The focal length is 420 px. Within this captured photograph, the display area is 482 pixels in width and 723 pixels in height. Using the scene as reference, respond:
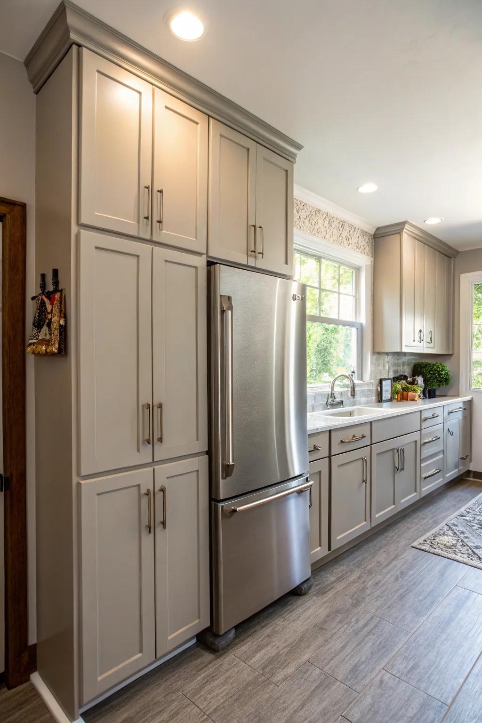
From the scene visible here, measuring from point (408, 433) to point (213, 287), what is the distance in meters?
2.40

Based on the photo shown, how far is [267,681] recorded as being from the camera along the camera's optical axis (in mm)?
1788

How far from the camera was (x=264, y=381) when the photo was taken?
218 centimetres

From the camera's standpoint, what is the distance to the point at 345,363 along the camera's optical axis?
3918 millimetres

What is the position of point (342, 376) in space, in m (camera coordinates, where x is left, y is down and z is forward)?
(-0.89, 0.13, 3.71)

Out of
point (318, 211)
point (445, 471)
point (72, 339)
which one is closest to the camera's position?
point (72, 339)

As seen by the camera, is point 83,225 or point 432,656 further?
point 432,656

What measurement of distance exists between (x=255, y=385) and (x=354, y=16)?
1565mm

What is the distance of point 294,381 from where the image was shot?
2.39m

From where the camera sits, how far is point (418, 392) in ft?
14.6

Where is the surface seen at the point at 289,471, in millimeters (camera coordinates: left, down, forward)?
(-263, 600, 2314)

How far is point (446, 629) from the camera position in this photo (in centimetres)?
216

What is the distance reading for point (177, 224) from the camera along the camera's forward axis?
1871 mm

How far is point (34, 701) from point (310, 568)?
152 centimetres

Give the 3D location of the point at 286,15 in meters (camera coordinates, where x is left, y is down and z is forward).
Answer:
(-0.17, -1.30, 1.60)

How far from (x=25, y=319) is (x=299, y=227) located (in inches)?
85.7

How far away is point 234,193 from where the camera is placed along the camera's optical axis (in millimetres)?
2152

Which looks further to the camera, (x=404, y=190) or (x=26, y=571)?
(x=404, y=190)

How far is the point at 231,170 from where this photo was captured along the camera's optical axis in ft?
7.03

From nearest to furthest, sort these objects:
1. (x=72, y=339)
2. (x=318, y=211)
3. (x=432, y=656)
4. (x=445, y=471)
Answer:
(x=72, y=339), (x=432, y=656), (x=318, y=211), (x=445, y=471)

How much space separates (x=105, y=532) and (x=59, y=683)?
631 mm

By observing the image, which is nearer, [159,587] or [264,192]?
[159,587]

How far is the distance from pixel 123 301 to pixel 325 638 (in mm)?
1859
